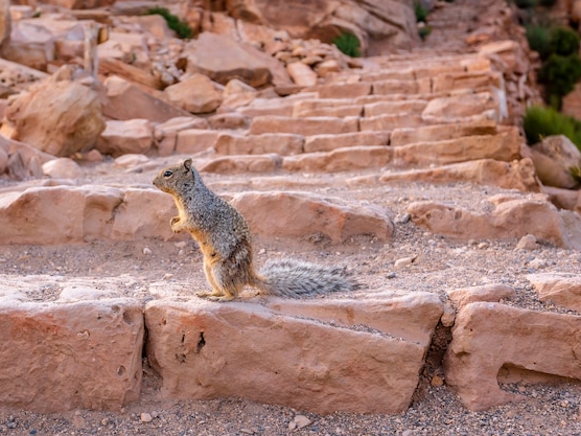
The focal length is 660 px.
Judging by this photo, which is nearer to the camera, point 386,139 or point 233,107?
point 386,139

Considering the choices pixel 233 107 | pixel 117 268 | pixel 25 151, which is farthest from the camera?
pixel 233 107

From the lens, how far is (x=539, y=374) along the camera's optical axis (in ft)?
11.3

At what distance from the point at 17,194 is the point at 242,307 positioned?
106 inches

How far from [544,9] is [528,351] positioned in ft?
67.6

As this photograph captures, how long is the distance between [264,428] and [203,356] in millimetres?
479

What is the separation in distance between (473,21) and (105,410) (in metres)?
19.1

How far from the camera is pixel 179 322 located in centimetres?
335

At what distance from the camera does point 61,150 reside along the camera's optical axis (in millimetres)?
8826

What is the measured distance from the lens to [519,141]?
7.28 metres

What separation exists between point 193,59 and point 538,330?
1151cm

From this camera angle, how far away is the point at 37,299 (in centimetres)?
345

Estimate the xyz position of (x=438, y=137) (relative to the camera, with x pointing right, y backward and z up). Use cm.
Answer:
(182, -811, 99)

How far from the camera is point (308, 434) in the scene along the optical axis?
316cm

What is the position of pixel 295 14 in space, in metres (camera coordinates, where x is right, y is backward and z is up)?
(0.13, -17.91, 5.51)

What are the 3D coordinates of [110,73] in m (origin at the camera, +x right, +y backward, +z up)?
(-3.56, -13.10, 2.85)

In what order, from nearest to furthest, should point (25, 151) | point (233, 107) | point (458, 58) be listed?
point (25, 151), point (233, 107), point (458, 58)

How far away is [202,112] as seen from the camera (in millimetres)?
11773

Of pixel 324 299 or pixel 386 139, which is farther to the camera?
pixel 386 139

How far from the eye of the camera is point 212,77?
13.5 meters

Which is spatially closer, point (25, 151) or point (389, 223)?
point (389, 223)

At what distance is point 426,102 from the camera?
9700 millimetres

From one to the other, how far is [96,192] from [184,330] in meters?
2.11
